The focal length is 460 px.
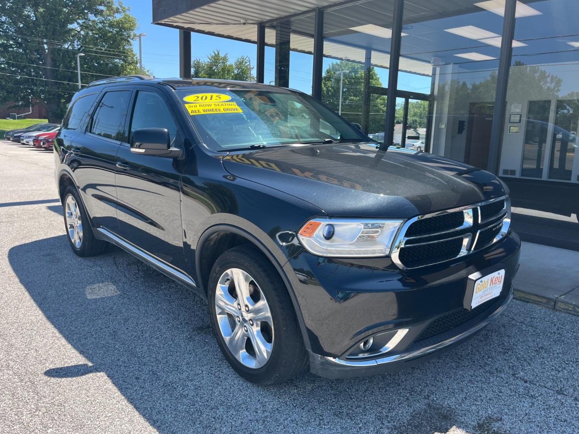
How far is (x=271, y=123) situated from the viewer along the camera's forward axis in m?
3.56

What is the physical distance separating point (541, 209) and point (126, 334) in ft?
19.2

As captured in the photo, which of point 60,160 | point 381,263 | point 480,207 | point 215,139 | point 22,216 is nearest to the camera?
point 381,263

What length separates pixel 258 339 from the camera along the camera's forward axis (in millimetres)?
2640

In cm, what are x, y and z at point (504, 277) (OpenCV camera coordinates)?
(128, 36, 274)

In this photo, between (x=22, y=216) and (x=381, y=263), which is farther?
(x=22, y=216)

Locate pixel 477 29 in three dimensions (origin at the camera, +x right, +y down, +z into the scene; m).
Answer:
(2.95, -2.95, 7.21)

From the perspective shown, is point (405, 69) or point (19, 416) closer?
point (19, 416)

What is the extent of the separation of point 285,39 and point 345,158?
27.2 ft

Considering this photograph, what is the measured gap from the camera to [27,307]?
3.86 m

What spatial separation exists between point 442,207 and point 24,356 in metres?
2.81

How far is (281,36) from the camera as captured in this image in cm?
1055

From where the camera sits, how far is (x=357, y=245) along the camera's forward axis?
2.22 m

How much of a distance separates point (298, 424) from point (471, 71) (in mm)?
6952

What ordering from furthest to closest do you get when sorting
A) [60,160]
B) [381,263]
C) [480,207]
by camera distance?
[60,160] → [480,207] → [381,263]

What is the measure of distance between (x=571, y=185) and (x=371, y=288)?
18.6 feet

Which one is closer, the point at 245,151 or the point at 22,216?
the point at 245,151

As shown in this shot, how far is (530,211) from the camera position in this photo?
21.7 ft

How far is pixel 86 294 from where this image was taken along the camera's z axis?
415cm

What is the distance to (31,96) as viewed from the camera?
4365cm

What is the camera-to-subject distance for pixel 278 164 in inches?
110

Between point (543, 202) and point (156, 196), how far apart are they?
5.68 metres

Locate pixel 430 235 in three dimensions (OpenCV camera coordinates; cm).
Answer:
(72, 9, 234)
